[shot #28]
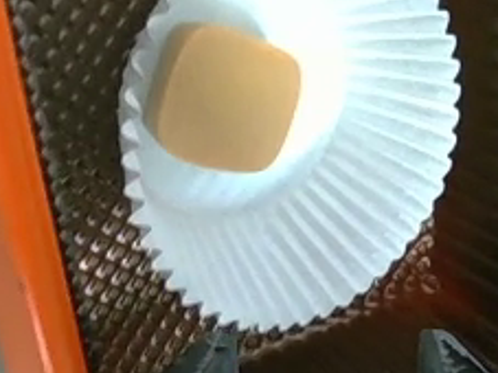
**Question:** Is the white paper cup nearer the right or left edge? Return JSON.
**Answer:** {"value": "right"}

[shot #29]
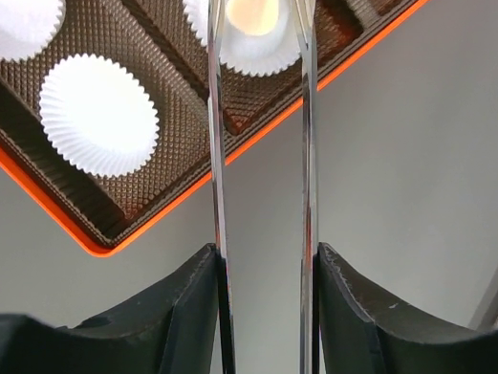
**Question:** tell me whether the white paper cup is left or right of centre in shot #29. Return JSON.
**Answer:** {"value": "left"}

